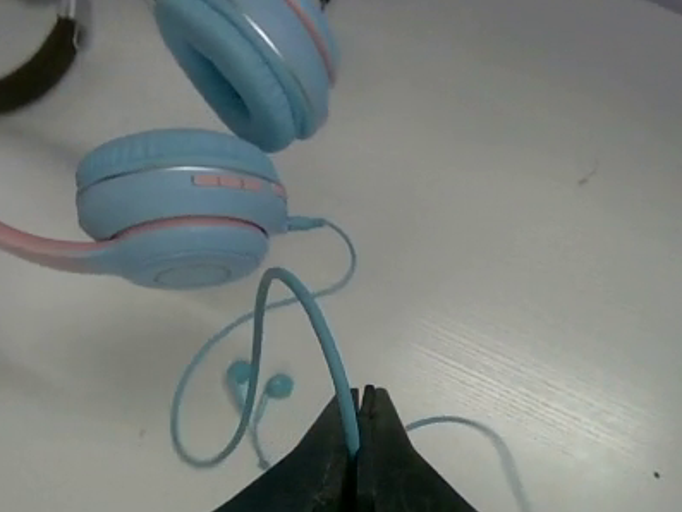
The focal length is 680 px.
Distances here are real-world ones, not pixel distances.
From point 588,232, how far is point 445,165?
0.12 metres

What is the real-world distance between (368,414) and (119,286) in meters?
0.41

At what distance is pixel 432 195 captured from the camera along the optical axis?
0.53 m

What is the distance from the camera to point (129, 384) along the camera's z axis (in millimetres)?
477

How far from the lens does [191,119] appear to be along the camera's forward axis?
0.55 metres

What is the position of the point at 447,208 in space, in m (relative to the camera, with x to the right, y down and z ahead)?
(0.082, -0.036, 0.523)

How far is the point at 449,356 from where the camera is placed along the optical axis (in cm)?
48.4

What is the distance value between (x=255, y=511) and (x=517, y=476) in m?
0.41

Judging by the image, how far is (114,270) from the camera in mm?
285

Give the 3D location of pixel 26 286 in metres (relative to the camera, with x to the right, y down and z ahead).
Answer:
(-0.225, 0.022, 0.501)

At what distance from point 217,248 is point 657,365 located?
35.5 cm

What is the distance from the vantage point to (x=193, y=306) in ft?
1.63

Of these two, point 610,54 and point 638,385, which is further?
point 610,54

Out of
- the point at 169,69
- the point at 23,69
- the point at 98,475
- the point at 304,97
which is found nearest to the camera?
the point at 304,97

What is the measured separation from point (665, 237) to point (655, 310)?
0.06 m

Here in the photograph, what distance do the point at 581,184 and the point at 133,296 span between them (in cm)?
35.1

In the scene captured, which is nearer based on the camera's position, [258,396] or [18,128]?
[258,396]

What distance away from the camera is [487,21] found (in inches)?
22.90

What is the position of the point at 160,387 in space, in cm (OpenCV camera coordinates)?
(-12.5, 9.2, 47.7)

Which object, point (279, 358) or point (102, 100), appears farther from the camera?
point (102, 100)

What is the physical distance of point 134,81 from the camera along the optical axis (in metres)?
0.56

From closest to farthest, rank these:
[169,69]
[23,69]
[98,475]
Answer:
1. [98,475]
2. [23,69]
3. [169,69]

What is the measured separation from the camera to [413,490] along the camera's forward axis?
0.280 ft
